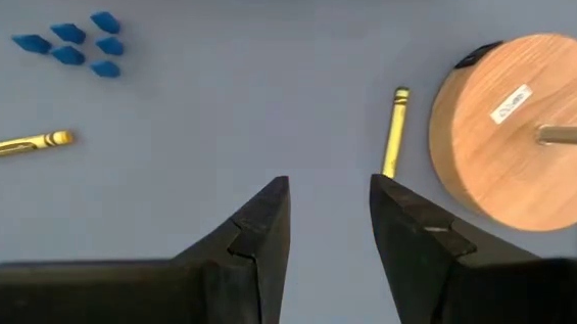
Prompt: Approaching the wooden disc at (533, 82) to sweep it over to the yellow crayon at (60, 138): come at it from the right or left, in camera terms?
Response: right

Prompt: Moving a pointer leftward across the image, is the wooden disc reached after the yellow crayon?
Response: no

Prompt: For a loop over y counting up from 0 in top-left-origin pixel coordinates, which is reached first, the wooden disc or the yellow crayon?
Response: the wooden disc

